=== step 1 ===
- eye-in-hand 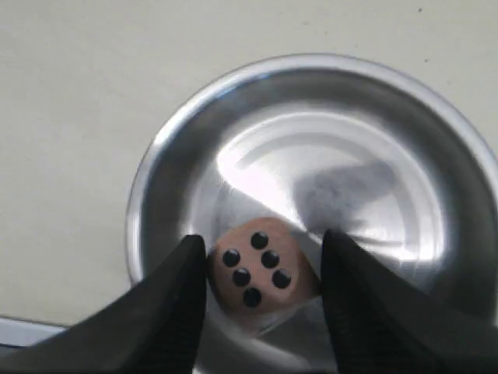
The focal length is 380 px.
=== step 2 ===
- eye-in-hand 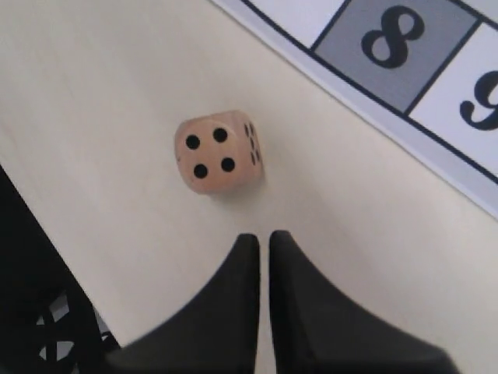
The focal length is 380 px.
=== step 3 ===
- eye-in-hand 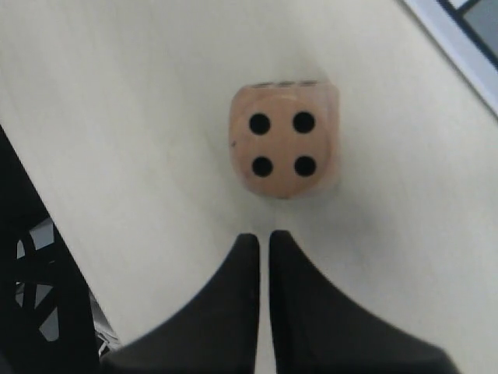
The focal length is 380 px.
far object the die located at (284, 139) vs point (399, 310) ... point (399, 310)
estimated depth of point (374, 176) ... 12cm
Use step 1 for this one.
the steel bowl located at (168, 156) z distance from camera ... 20cm
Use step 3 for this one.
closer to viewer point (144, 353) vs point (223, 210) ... point (144, 353)
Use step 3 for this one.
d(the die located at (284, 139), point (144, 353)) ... 7cm
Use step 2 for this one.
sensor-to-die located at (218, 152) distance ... 15cm
